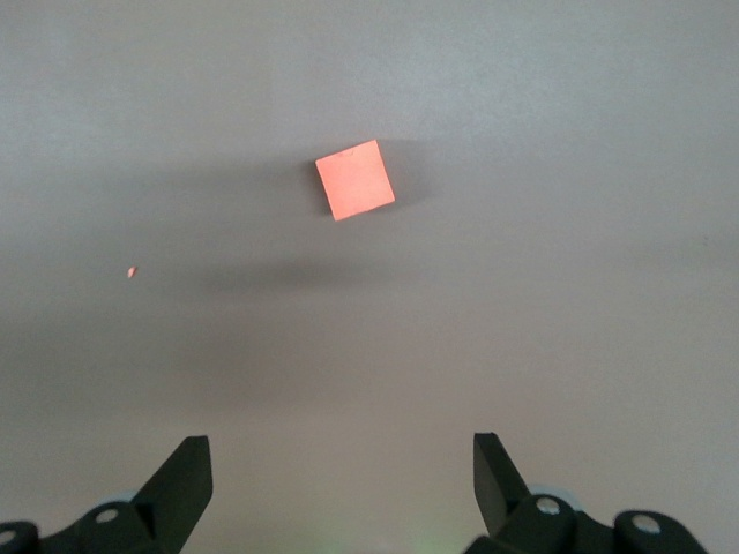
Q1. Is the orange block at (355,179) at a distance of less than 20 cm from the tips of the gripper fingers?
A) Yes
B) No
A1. B

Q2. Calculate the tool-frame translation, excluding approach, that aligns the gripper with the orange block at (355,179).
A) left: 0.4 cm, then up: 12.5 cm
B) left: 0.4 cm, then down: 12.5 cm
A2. A

